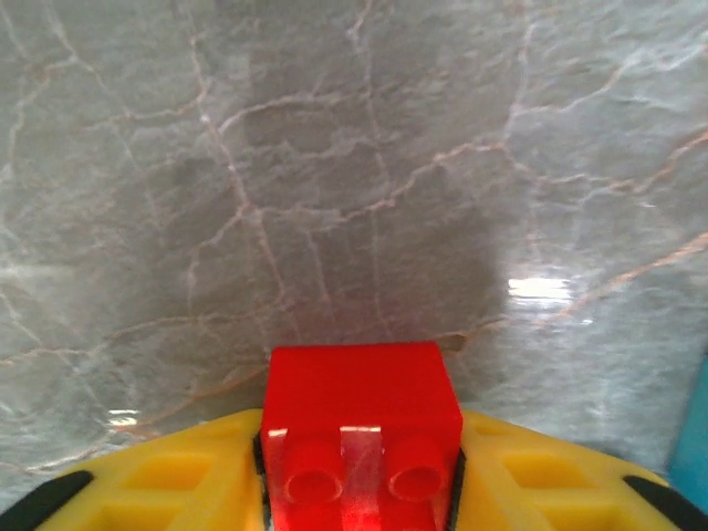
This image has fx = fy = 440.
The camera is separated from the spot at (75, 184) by 66 mm.
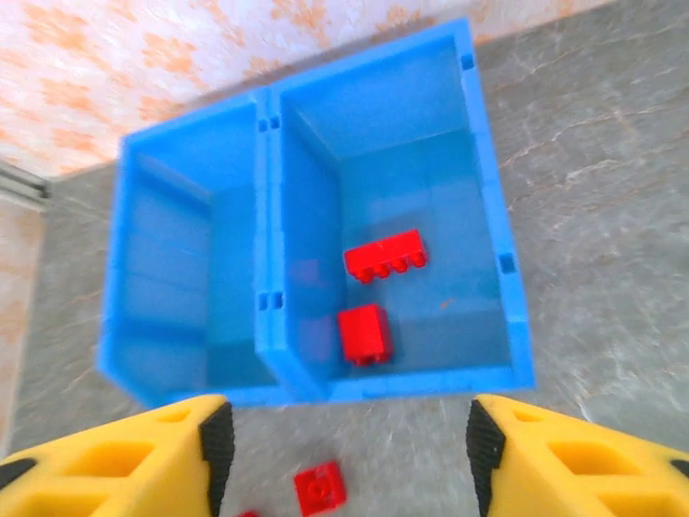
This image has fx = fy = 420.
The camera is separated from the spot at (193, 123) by 346 mm.
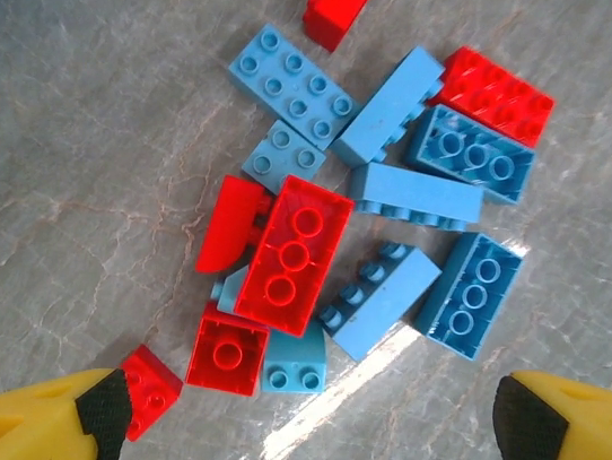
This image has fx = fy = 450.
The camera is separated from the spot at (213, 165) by 238 mm.
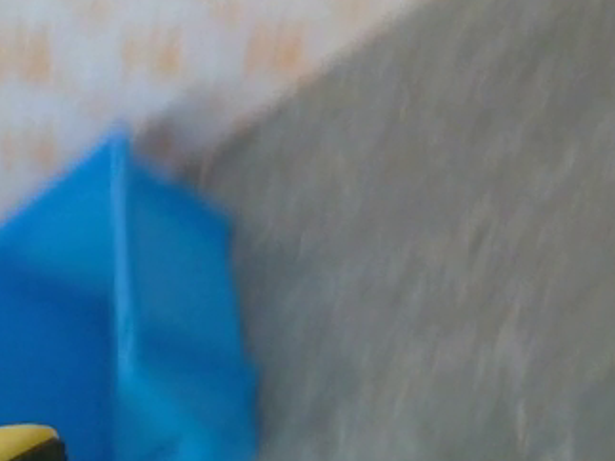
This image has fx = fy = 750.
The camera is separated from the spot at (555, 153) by 437 mm.
